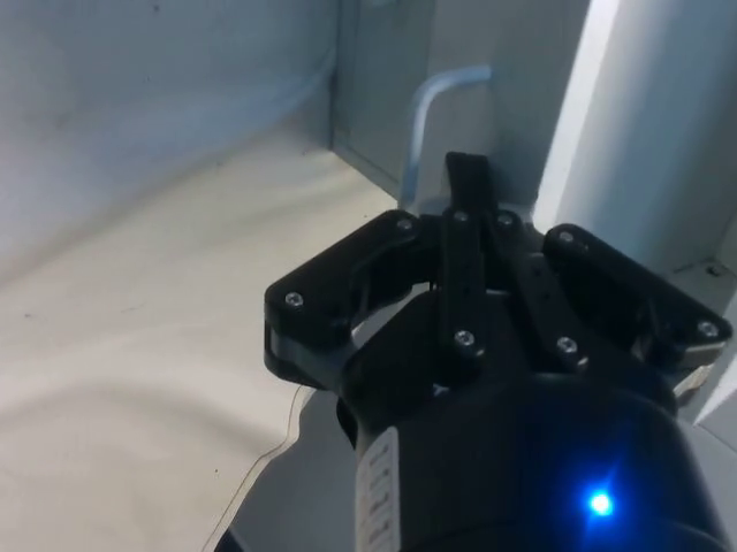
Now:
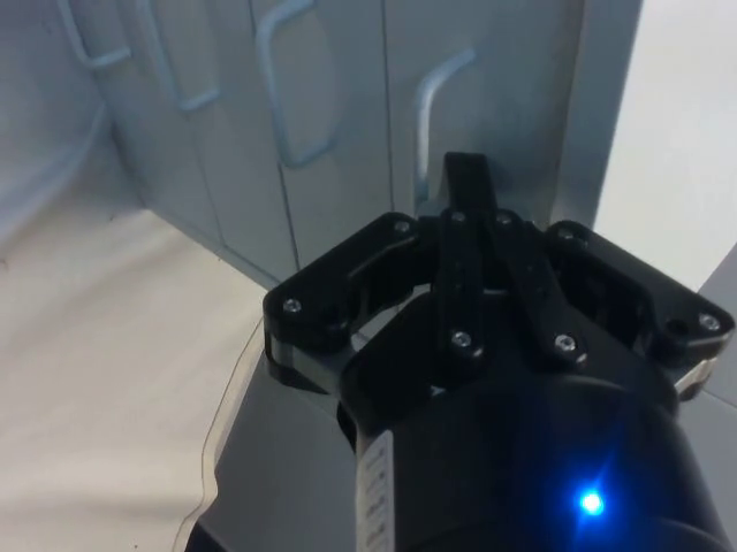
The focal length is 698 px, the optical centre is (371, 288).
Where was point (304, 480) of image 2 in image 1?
[327, 473]
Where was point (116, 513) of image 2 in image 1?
[216, 429]
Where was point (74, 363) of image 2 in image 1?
[235, 275]
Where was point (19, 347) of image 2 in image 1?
[203, 246]
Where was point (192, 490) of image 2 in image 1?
[280, 426]
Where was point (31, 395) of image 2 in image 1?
[196, 293]
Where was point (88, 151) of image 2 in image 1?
[310, 88]
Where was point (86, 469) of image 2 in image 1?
[210, 378]
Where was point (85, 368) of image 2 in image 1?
[241, 283]
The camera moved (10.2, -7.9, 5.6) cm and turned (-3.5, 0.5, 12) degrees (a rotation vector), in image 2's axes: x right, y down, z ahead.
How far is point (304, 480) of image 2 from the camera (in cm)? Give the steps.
Same point in image 1: (327, 473)
Lens distortion: small
Corrected for the turn = (327, 473) rotated by (3.5, -0.5, -12) degrees = (356, 434)
Shift in x = 356 - 304 = 52 px
Pixels from centre = 356 - 371 = -15 px
Depth = (focal length * move right - pixels from centre * move ahead) / shift = (698 * 10.2 - (-15) * 5.6) / 52 = (7119.6 - (-84)) / 52 = 7203.6 / 52 = 138.5 cm
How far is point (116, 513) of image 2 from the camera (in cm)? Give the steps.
Same point in image 1: (216, 429)
Lens distortion: small
Corrected for the turn = (216, 429) rotated by (3.5, -0.5, -12) degrees = (239, 415)
Shift in x = 239 - 116 = 123 px
Pixels from centre = 239 - 371 = -132 px
Depth = (focal length * move right - pixels from centre * move ahead) / shift = (698 * 10.2 - (-132) * 5.6) / 123 = (7119.6 - (-739.2)) / 123 = 7858.8 / 123 = 63.9 cm
